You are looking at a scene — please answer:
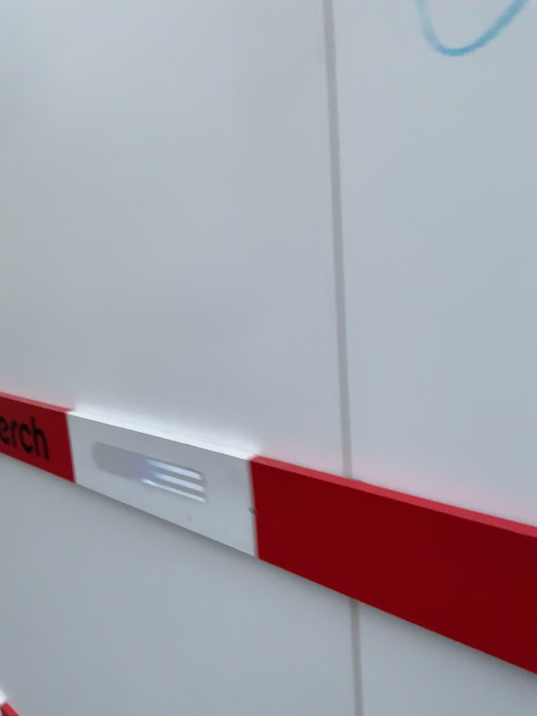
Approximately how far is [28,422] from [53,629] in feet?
1.77

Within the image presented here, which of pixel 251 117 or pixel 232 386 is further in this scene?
pixel 232 386

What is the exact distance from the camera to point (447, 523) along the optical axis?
2.02ft

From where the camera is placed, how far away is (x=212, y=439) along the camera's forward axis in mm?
897

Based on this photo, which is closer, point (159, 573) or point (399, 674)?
point (399, 674)

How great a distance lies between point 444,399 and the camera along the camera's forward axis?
62 centimetres

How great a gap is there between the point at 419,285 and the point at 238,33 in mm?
397

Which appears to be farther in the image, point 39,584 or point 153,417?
point 39,584

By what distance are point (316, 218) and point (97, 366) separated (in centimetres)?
57

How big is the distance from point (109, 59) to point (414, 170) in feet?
1.91

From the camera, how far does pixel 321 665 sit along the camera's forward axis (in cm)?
82

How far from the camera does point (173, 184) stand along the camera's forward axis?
86 centimetres

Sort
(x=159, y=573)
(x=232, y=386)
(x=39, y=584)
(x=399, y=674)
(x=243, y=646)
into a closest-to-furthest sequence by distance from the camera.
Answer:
(x=399, y=674)
(x=232, y=386)
(x=243, y=646)
(x=159, y=573)
(x=39, y=584)

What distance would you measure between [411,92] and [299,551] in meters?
0.56

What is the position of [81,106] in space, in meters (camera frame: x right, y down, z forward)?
(-0.31, -0.41, 1.01)

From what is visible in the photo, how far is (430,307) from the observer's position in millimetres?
618

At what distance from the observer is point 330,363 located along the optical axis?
72 centimetres

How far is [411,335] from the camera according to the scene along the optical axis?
64 centimetres

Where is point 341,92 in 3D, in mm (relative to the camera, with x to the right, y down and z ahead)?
(81, -281, 652)

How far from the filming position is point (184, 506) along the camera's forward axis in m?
0.94

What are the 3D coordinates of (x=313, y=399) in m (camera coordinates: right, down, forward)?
(0.06, 0.06, 0.75)

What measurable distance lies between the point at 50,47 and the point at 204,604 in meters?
0.99

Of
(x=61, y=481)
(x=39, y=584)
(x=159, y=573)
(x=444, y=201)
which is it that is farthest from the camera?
(x=39, y=584)
